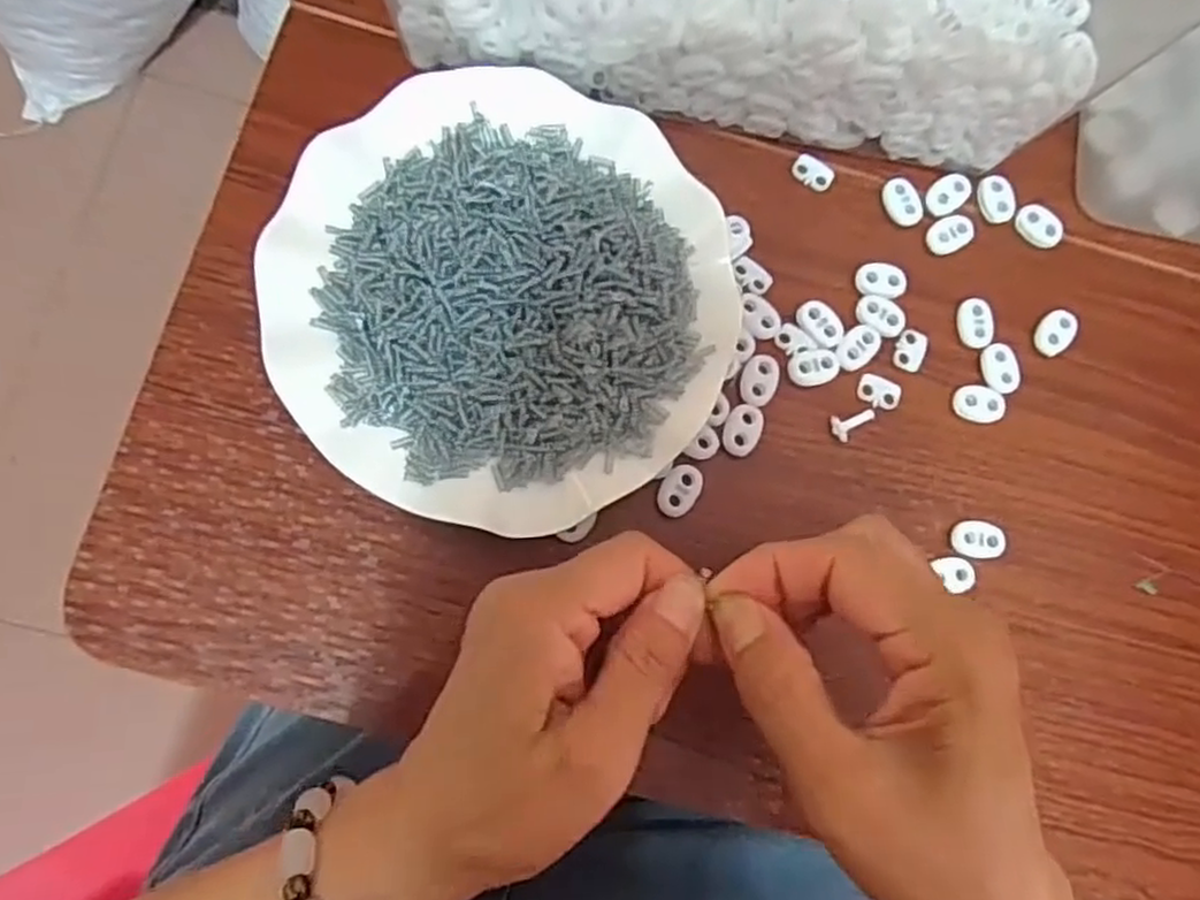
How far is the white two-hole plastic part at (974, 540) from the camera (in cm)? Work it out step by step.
Edges: (949, 540), (1006, 540)
True size ≈ 2.5 cm
Size in the image = 1006 - 949 = 57 px
Focal length ≈ 800 px
Depth = focal length * true size / size in the image = 800 * 2.5 / 57 = 35.1 cm
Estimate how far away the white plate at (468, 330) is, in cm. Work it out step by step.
Edges: (258, 303), (742, 303)
True size ≈ 19.9 cm
Size in the image = 742 - 258 = 484 px
Depth = focal length * true size / size in the image = 800 * 19.9 / 484 = 32.9 cm
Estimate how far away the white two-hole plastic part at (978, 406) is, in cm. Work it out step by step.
Edges: (951, 404), (1006, 404)
True size ≈ 2.4 cm
Size in the image = 1006 - 951 = 55 px
Depth = focal length * true size / size in the image = 800 * 2.4 / 55 = 34.9 cm
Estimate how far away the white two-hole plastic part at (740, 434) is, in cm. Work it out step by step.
Edges: (742, 403), (742, 457)
True size ≈ 2.3 cm
Size in the image = 457 - 403 = 54 px
Depth = focal length * true size / size in the image = 800 * 2.3 / 54 = 34.1 cm
